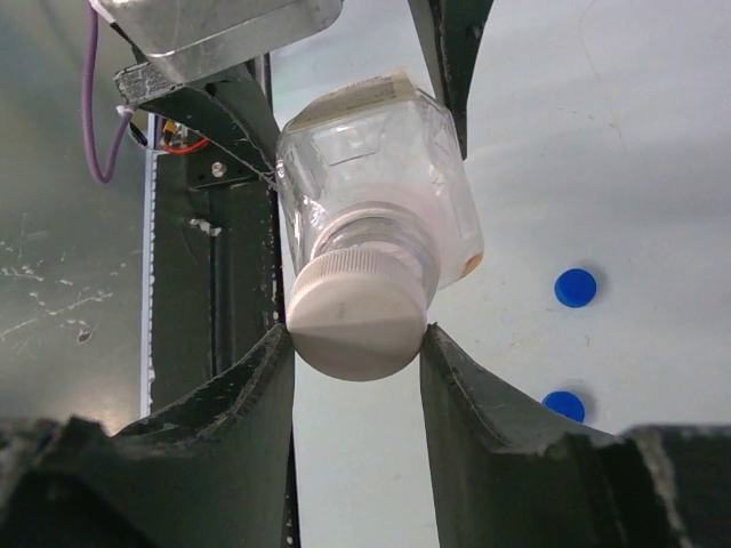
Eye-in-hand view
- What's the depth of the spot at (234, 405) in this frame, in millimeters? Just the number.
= 85
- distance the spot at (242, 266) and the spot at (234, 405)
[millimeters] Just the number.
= 374
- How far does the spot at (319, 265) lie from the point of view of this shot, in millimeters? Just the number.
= 135
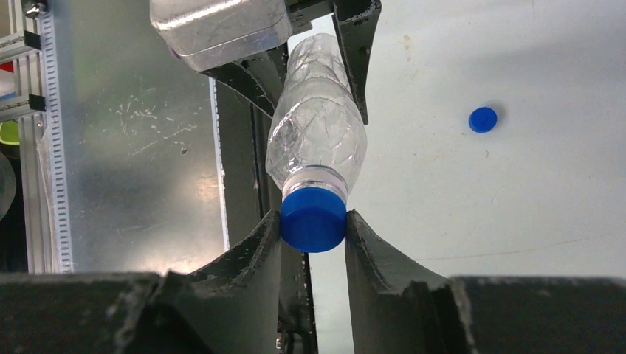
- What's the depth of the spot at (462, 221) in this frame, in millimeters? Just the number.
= 393
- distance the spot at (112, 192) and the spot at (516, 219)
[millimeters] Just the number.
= 630
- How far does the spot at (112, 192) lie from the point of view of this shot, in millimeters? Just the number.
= 562
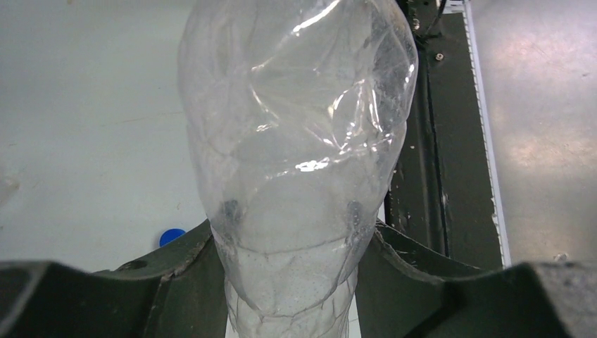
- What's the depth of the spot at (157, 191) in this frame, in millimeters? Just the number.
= 363
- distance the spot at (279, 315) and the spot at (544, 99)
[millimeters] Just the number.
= 456
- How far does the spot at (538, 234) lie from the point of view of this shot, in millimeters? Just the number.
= 338
